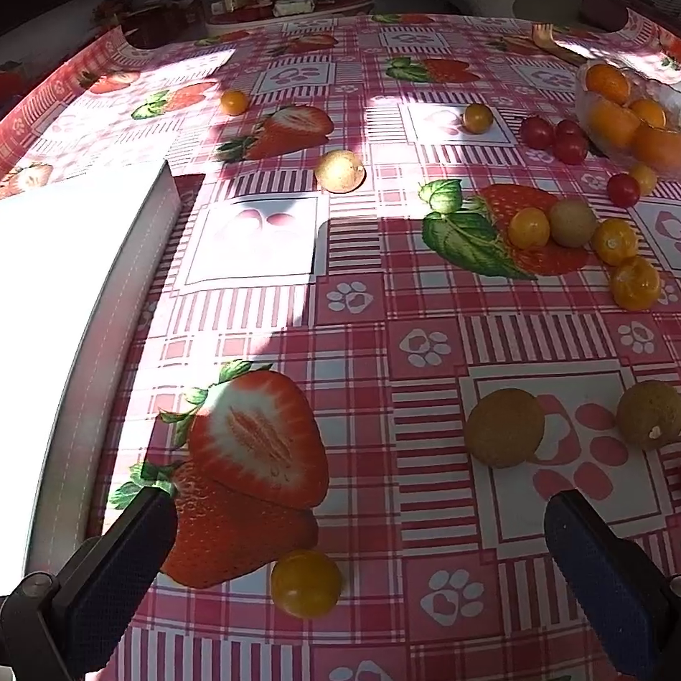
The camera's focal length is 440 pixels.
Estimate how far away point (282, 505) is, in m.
0.14
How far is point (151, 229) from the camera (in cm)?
19.4
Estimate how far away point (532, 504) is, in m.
0.13
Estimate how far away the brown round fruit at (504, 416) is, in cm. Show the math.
Real size ≈ 2.5 cm
Edges: (504, 388), (504, 467)
Size in the image = 467 - 388 = 79 px
Distance from the camera = focal length × real size / size in the image = 440 × 2.5 / 79 = 13.9 cm
